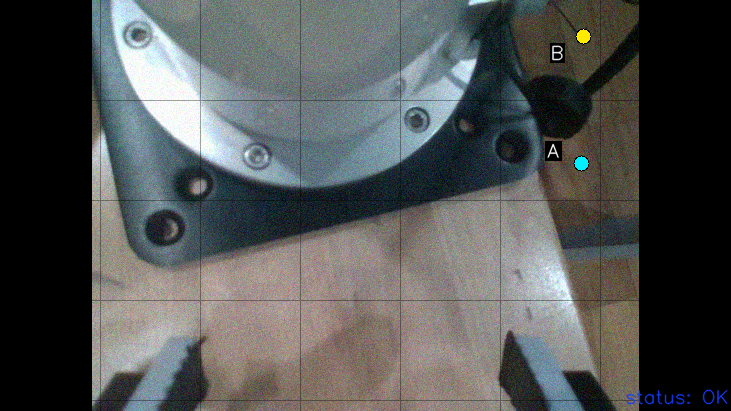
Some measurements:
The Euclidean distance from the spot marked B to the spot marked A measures 0.256 metres.
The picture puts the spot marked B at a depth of 1.053 metres.
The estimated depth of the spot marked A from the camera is 1.034 metres.
